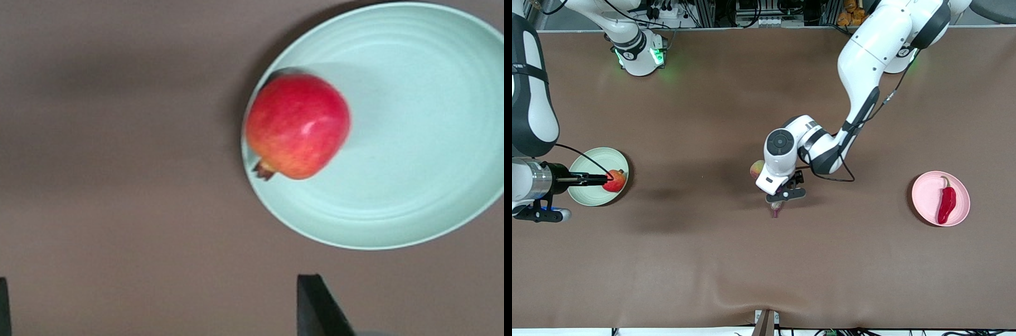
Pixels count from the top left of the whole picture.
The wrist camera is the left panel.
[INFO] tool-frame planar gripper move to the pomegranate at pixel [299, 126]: Right 0.091 m, then up 0.025 m.
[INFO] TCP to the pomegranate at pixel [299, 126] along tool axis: 0.179 m.
